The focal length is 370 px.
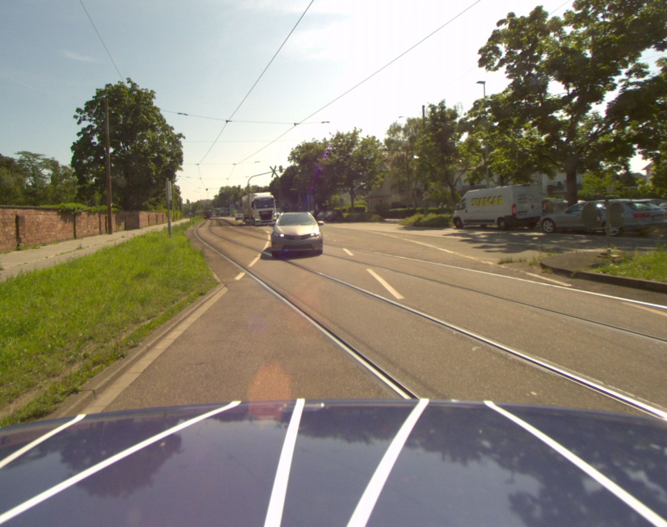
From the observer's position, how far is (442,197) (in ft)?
159

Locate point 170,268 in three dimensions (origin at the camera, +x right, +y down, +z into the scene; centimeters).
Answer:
(-447, 14, 975)

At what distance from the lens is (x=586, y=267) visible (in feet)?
27.0

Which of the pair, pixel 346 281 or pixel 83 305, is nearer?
pixel 83 305

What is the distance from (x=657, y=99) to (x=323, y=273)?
20183mm

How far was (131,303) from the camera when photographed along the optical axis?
5.94 metres

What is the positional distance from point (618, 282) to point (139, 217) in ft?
142

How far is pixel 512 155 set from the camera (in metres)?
22.1

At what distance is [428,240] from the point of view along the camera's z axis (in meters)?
17.0

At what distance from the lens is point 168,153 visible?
38.5 meters

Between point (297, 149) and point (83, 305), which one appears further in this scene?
point (297, 149)

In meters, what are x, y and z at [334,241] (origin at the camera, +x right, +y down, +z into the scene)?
(-0.01, -1.10, 18.07)

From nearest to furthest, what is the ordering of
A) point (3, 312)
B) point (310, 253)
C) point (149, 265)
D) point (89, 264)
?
point (3, 312) → point (149, 265) → point (89, 264) → point (310, 253)

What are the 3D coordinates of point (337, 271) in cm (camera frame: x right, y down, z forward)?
(6, 19, 956)

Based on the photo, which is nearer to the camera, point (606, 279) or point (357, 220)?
point (606, 279)

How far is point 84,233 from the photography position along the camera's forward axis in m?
23.8

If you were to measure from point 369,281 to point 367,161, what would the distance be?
126ft

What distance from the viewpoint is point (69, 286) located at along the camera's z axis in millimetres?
7371

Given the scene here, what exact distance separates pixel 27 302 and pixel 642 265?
38.1 ft

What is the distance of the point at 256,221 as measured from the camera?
41.7 metres

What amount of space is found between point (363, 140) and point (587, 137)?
28.8m

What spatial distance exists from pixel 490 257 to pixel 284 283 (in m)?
6.47

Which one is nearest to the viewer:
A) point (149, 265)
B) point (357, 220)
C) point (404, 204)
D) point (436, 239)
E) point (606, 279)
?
point (606, 279)
